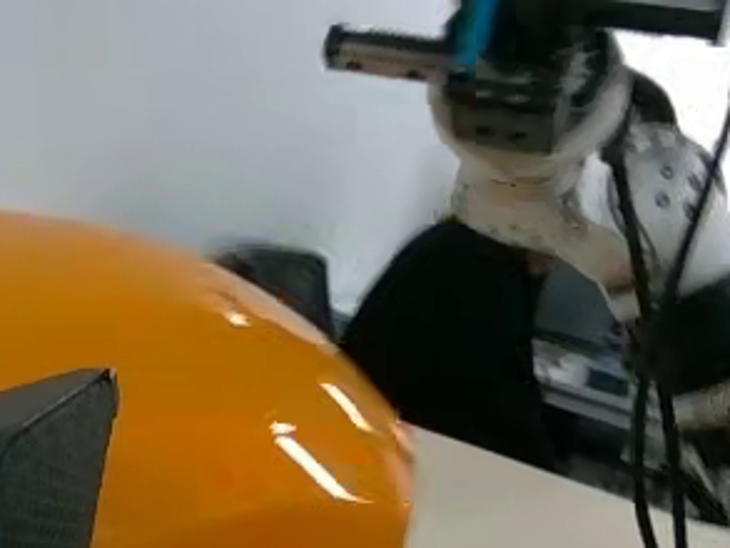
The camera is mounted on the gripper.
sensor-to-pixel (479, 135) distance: 31.8cm
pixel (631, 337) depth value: 39.9cm
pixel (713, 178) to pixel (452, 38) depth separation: 6.1cm
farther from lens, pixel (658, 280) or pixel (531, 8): Pixel (658, 280)
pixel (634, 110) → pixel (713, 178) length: 4.2cm
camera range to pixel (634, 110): 35.7cm
